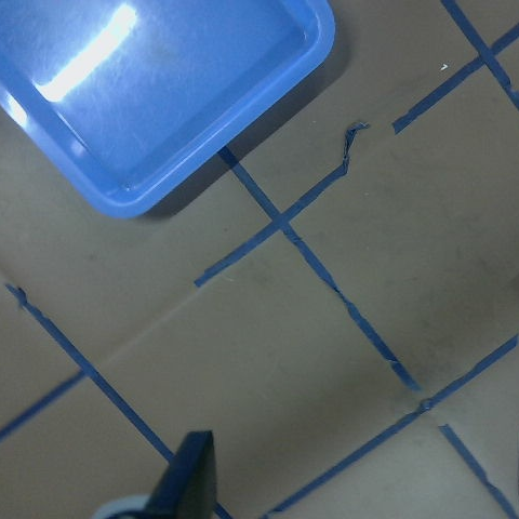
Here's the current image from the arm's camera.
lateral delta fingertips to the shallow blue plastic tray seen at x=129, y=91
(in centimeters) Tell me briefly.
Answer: For the shallow blue plastic tray: 19.1 centimeters left.
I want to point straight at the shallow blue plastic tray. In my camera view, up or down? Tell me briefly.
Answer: Needs to go up.
